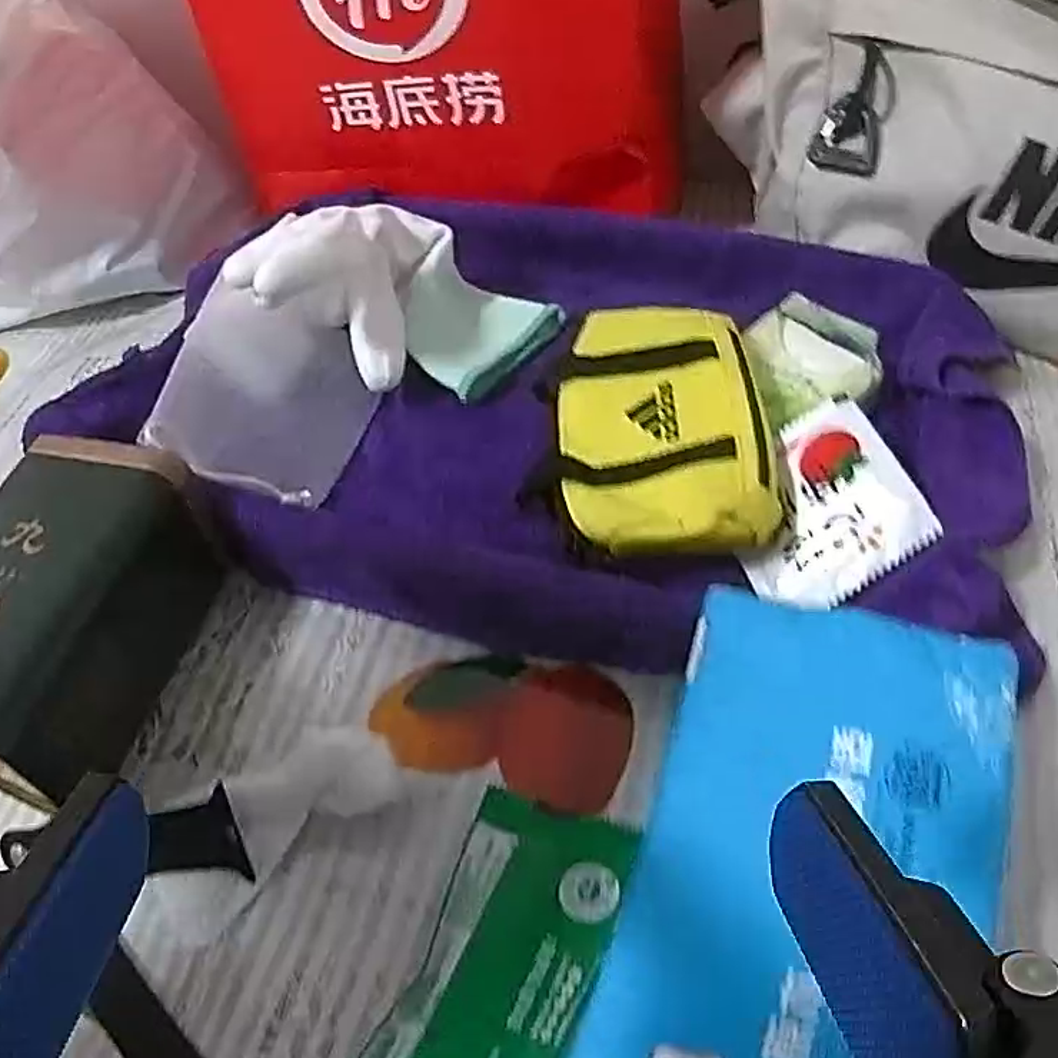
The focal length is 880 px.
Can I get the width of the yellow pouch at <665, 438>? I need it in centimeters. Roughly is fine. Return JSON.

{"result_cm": 7}

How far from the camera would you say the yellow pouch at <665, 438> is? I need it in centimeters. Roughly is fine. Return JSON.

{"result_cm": 29}

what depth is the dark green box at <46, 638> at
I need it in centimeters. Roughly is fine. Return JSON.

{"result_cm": 25}

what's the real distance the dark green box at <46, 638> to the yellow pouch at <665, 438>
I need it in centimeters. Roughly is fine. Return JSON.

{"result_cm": 21}

